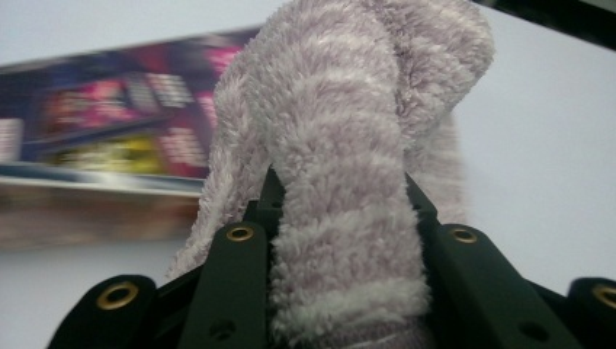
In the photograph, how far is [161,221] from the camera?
0.433 feet

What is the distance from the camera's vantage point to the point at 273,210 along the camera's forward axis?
8.3 cm

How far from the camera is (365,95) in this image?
0.268 feet

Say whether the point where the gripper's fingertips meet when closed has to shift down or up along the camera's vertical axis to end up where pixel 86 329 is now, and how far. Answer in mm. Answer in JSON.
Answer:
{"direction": "down", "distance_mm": 18}

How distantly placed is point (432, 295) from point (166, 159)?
0.149 metres

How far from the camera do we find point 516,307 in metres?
0.052

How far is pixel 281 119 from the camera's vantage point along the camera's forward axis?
8.7 cm

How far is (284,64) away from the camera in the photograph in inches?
3.60

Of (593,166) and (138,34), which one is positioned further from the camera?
(138,34)

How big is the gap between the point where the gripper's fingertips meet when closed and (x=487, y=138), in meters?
0.153

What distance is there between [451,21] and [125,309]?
0.117 metres

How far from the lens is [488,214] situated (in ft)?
0.582

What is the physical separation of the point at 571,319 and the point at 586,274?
0.141m

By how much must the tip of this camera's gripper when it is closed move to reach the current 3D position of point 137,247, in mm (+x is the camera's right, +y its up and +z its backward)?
(-87, -25, -31)

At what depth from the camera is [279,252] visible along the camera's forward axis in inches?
2.82

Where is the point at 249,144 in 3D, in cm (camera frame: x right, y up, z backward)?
(-1.9, 1.0, -10.6)

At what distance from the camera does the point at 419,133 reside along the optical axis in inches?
4.19

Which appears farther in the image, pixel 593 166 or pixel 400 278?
pixel 593 166

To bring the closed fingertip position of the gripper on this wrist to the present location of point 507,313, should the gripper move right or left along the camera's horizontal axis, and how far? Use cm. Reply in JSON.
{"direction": "right", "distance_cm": 2.3}

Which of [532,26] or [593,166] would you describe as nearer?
[593,166]

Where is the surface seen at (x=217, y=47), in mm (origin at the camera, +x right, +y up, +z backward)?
(-62, 88, -217)

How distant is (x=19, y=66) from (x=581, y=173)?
1.183 feet

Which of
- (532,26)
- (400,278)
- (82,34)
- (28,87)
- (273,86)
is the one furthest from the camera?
(532,26)

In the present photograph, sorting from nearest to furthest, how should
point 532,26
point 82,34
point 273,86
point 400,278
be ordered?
1. point 400,278
2. point 273,86
3. point 82,34
4. point 532,26

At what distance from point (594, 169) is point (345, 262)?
229 mm

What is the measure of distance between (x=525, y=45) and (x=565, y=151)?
12.3cm

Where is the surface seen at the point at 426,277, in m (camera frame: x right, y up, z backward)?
(0.027, -0.023, -0.071)
